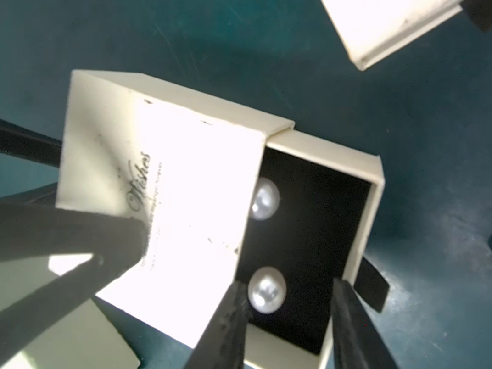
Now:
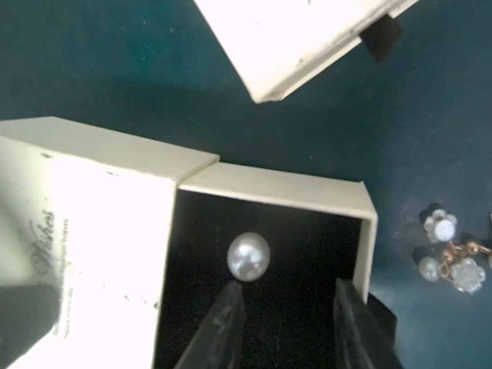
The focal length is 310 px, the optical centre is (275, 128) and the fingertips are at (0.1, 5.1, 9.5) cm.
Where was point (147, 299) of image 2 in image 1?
[229, 243]
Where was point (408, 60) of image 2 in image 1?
out of view
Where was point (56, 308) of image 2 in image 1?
[145, 242]
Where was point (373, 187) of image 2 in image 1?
[450, 166]
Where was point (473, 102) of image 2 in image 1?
out of view
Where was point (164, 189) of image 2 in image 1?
[254, 141]
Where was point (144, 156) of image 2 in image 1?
[231, 113]
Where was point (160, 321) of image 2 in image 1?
[238, 268]
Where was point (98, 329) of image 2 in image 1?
[178, 265]
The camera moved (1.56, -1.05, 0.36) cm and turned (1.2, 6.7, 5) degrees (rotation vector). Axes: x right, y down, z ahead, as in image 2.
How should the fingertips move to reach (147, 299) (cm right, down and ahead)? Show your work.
Match in image 1: (229, 243)
Lens distortion: small
Without the rotation = (229, 243) rotated by (-1.2, -6.7, -5) degrees = (202, 258)
Shift in x = 202 − 147 = 55 px
Pixels from centre = 202 − 275 = -73 px
Depth = (focal length × move right − pixels from centre × move ahead) ÷ shift = (310 × 1.56 − (-73) × 0.36) ÷ 55 = (483.6 − (-26.28)) ÷ 55 = 509.88 ÷ 55 = 9.3 cm
Right of the camera ≈ -3.8 cm
Down from the camera ≈ 4.8 cm
Offset = (right, down, depth) − fingertips = (-3.8, 4.8, 9.3) − (0.1, 5.1, 9.5) = (-3.9, -0.3, -0.2) cm
Would the fingertips close on that exact spot? maybe
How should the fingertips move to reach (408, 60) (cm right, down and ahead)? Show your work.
Match in image 1: out of view, so can't triangulate
Depth ≈ 11.5 cm
Right of the camera = (x − centre x) × depth ÷ focal length = (408 − 275) × 11.5 ÷ 310 = 4.9 cm
Down from the camera = (y − centre y) × depth ÷ focal length = (60 − 128) × 11.5 ÷ 310 = -2.5 cm
Offset = (right, down, depth) − fingertips = (4.9, -2.5, 11.5) − (0.1, 5.1, 9.5) = (4.8, -7.6, 2.0) cm
Would the fingertips close on that exact spot? no
